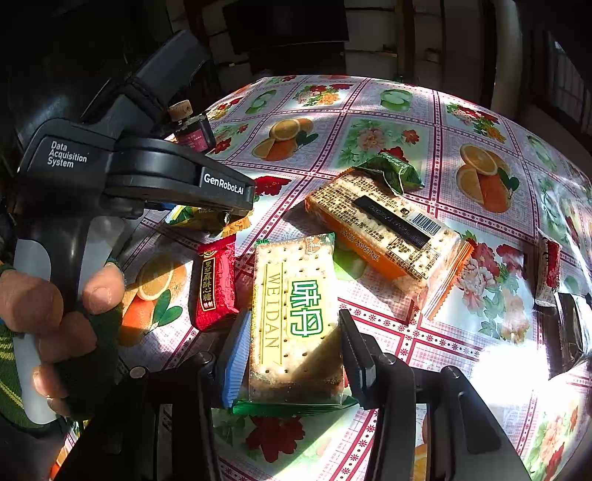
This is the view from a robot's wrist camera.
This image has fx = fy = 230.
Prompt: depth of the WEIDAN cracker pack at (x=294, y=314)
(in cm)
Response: That's 11.1 cm.

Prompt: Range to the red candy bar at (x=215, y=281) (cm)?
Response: 13.7 cm.

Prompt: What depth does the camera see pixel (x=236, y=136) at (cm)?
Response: Roughly 30.8 cm from the viewpoint.

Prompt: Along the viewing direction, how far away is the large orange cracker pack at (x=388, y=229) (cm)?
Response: It's roughly 13.7 cm from the lens.

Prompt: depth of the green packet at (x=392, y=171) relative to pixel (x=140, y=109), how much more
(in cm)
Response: 10.0 cm farther.

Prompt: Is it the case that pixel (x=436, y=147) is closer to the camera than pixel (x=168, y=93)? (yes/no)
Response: No.

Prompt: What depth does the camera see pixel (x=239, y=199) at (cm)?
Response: About 11.4 cm from the camera.

